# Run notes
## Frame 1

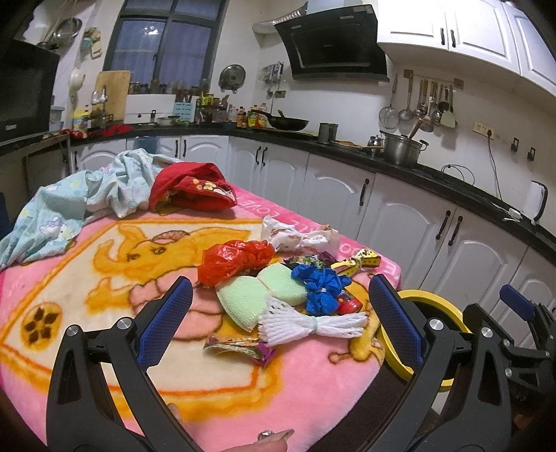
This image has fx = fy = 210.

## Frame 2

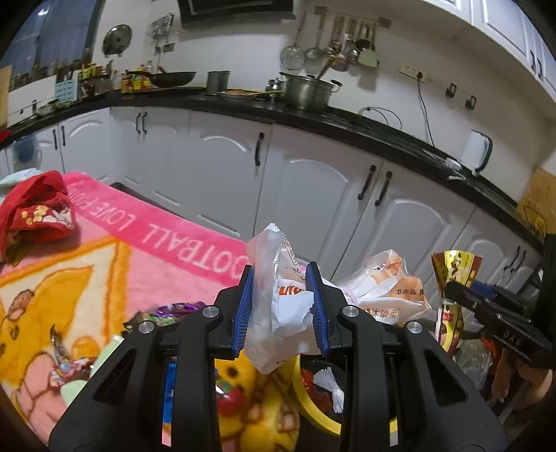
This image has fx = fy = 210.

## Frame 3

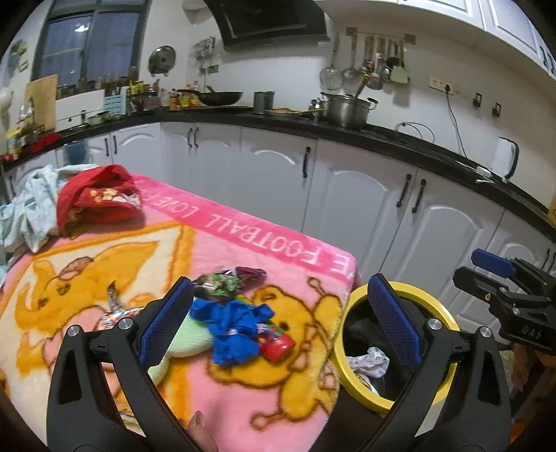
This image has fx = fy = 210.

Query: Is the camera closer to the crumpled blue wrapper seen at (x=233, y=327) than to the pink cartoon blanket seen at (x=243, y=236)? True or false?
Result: true
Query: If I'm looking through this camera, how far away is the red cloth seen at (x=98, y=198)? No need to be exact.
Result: 305 millimetres
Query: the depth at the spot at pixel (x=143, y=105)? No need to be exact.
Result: 1421 millimetres
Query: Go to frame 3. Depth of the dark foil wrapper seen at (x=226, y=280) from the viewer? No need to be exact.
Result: 259 millimetres
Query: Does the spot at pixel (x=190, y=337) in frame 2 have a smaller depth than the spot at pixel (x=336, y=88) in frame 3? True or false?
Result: true
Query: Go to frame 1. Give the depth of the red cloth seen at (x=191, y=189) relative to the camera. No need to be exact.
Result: 471 millimetres
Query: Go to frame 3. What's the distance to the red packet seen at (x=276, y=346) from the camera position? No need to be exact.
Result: 190 millimetres
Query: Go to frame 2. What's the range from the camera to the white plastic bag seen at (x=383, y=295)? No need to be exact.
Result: 133 millimetres
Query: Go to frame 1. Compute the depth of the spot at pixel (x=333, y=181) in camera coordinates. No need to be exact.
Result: 1028 millimetres
